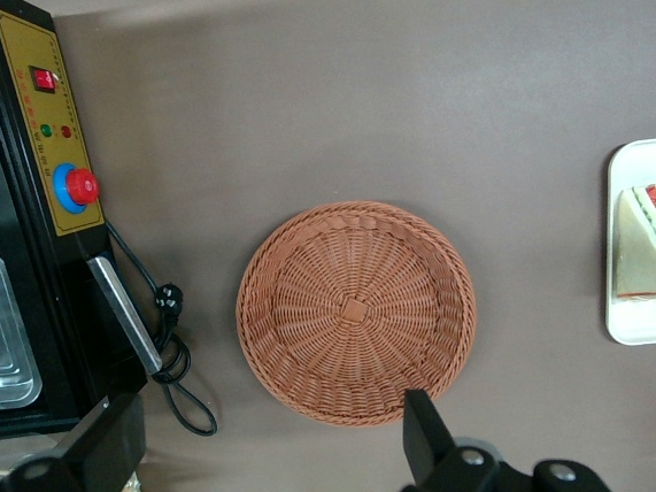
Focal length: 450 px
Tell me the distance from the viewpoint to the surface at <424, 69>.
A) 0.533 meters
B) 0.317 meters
A

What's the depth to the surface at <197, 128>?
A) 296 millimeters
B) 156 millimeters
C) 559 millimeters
C

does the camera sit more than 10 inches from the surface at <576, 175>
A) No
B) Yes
B

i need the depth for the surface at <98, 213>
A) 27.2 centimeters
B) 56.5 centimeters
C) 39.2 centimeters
B

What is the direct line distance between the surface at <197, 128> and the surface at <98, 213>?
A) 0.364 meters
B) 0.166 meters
B

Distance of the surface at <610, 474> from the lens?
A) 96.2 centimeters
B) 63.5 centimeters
B

